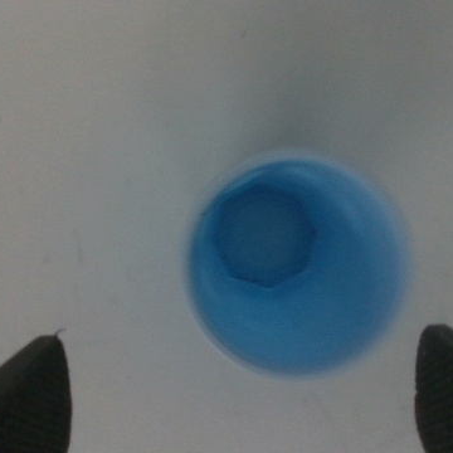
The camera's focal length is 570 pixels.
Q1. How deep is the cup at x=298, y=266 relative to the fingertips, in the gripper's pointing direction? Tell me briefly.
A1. 13.1 centimeters ahead.

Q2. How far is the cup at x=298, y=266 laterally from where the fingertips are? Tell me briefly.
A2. 2.9 centimeters to the right or so.

